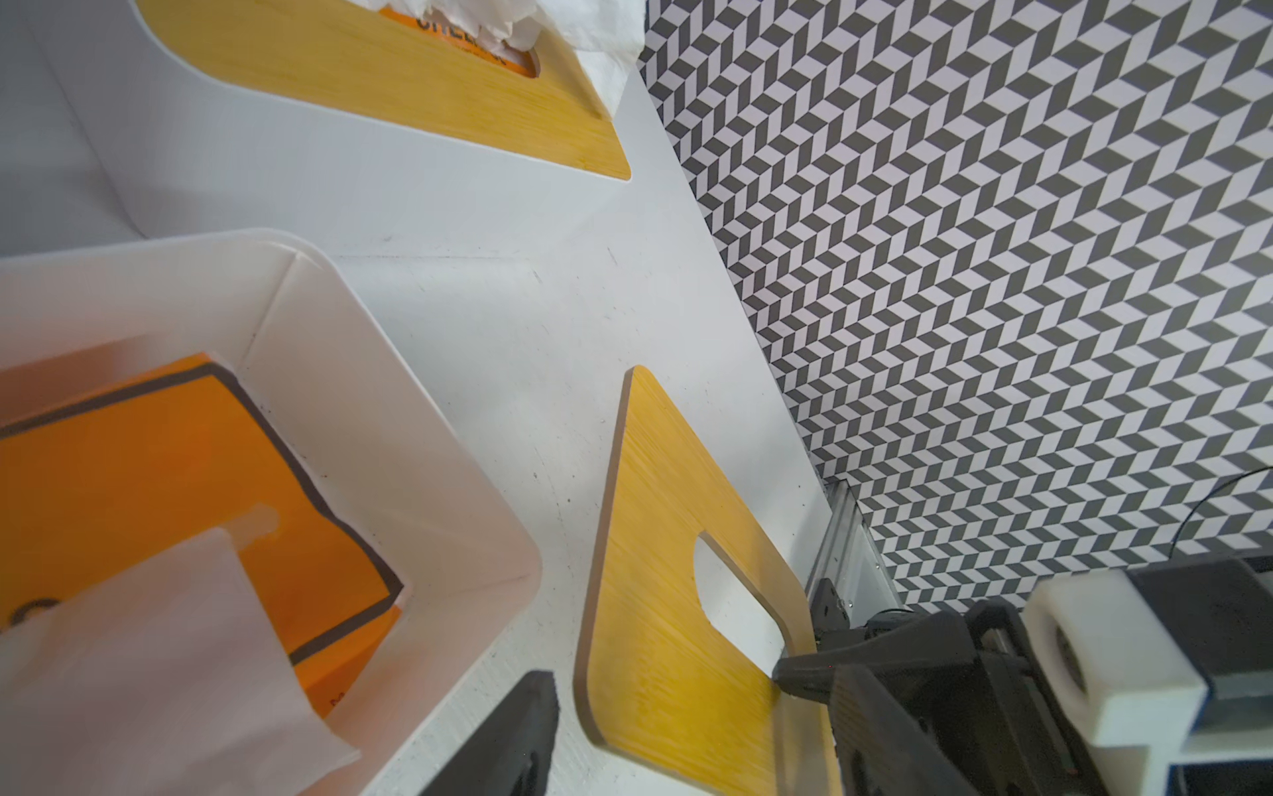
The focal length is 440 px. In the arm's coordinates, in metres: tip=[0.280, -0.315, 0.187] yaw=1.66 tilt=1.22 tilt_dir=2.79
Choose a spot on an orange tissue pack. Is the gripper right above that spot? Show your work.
Orange tissue pack: at (172, 470)
Going straight down, the gripper lands at: (627, 683)
Gap right in the image ≈ -0.088 m
Gap up in the image ≈ 0.044 m
Image right, in the arm's axes = (cos(yaw), sin(yaw)) = (cos(1.66), sin(1.66)) = (-0.089, 0.996)
Image up, in the arm's axes = (-sin(yaw), cos(yaw)) = (-0.996, -0.089)
Move = gap right × image right + gap up × image up = -0.088 × (-0.089, 0.996) + 0.044 × (-0.996, -0.089) = (-0.036, -0.092) m
Goal = tip + move = (0.280, -0.315) + (-0.036, -0.092) = (0.244, -0.407) m
Length of the move = √((-0.036)² + (-0.092)²) = 0.099 m
Lined up (within 0.02 m)? 0.099 ≥ 0.02, so no
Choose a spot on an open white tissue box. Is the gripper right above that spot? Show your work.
Open white tissue box: at (412, 447)
Going straight down, the gripper lands at: (627, 683)
Gap right in the image ≈ -0.037 m
Gap up in the image ≈ 0.072 m
Image right, in the arm's axes = (cos(yaw), sin(yaw)) = (cos(1.66), sin(1.66)) = (-0.089, 0.996)
Image up, in the arm's axes = (-sin(yaw), cos(yaw)) = (-0.996, -0.089)
Move = gap right × image right + gap up × image up = -0.037 × (-0.089, 0.996) + 0.072 × (-0.996, -0.089) = (-0.068, -0.043) m
Goal = tip + move = (0.280, -0.315) + (-0.068, -0.043) = (0.212, -0.358) m
Length of the move = √((-0.068)² + (-0.043)²) = 0.080 m
Lined up (within 0.02 m)? 0.080 ≥ 0.02, so no
